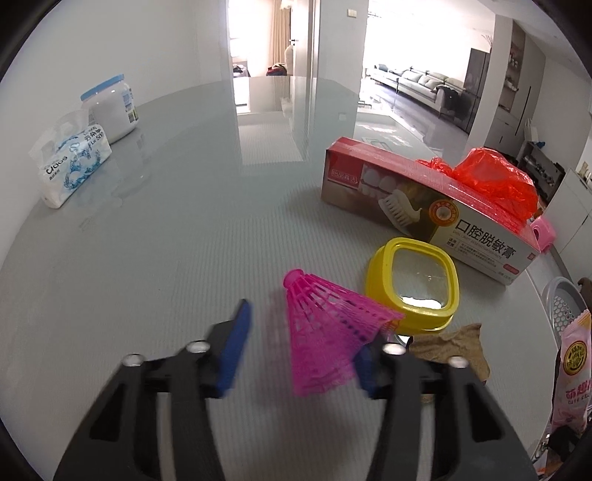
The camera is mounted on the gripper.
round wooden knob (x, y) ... Round wooden knob not found.
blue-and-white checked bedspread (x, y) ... No blue-and-white checked bedspread in this image.
depth to the brown paper scrap ... 11 cm.
the grey table at x=167, y=241 z distance from camera ... 18 cm.
